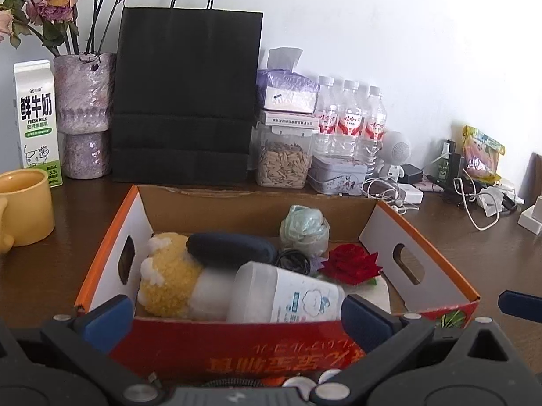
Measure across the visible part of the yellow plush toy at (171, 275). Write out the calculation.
Real size ≈ 5.0 cm
Endpoints: (140, 266), (196, 283)
Apparent size = sqrt((196 - 140)^2 + (283 - 266)^2) = 59 px
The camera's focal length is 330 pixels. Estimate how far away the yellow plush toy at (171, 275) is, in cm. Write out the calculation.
Distance from the camera = focal length * real size / apparent size = 330 * 5.0 / 59 = 28.0 cm
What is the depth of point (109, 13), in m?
0.532
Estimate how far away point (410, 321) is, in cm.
9.1
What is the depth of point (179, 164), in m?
0.594
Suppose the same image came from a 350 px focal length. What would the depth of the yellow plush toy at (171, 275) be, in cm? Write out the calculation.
Distance from the camera = focal length * real size / apparent size = 350 * 5.0 / 59 = 29.7 cm
